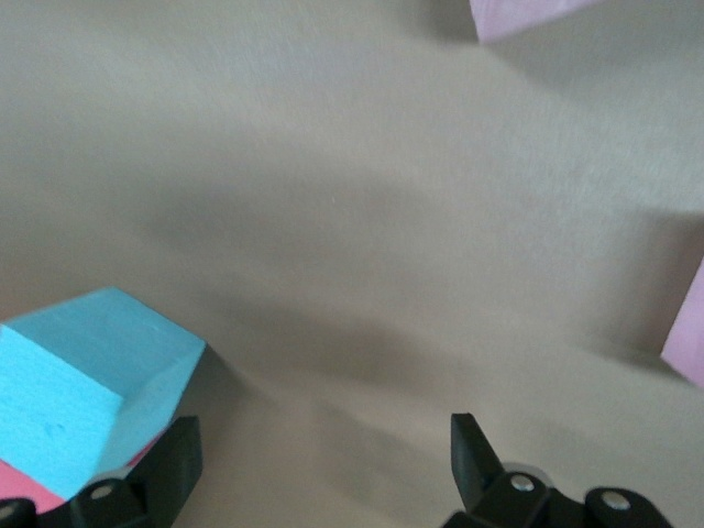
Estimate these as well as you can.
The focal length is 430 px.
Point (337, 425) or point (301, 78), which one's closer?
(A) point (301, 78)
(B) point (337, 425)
A
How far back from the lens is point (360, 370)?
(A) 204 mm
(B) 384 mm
A
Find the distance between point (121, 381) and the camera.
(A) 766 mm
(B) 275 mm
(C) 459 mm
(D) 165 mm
D
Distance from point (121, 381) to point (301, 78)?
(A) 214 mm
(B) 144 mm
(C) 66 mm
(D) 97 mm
B
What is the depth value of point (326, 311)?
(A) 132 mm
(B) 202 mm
B
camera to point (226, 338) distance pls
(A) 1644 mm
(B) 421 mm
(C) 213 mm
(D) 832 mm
C
